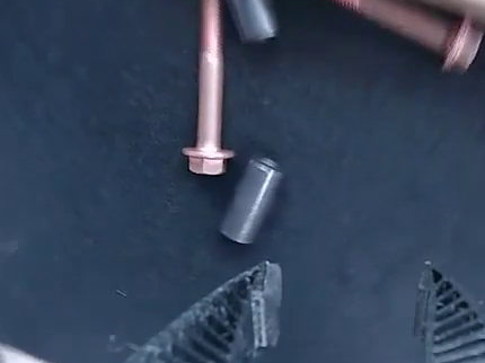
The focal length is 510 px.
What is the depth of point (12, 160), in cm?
23.4
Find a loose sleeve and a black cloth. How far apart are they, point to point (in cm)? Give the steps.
Loose sleeve: pixel (250, 200), depth ≈ 21.8 cm
Black cloth: pixel (420, 142), depth ≈ 22.2 cm
Difference across the image ≈ 7.7 cm
Depth difference = 22.2 − 21.8 = 0.4 cm
Distance = √(difference across the image² + depth difference²) = √(7.7² + 0.4²) = 7.7 cm
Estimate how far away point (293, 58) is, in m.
0.217
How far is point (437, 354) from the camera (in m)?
0.098
